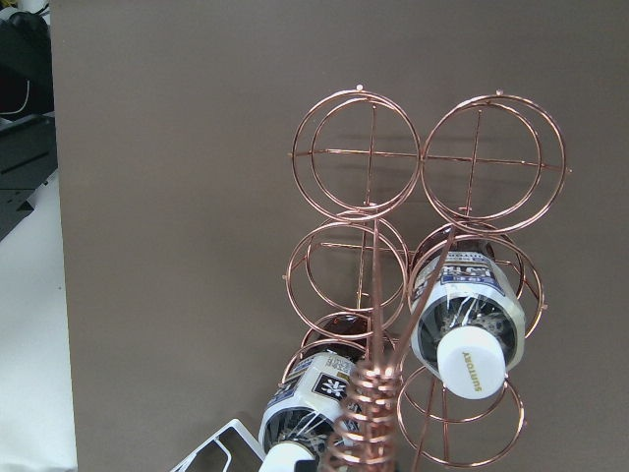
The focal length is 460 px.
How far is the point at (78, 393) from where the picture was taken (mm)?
508 millimeters

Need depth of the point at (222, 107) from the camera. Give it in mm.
448 millimeters

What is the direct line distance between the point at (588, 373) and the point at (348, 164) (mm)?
294 millimeters

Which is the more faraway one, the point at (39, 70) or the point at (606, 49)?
the point at (39, 70)

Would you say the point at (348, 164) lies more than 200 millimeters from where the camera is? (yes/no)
yes

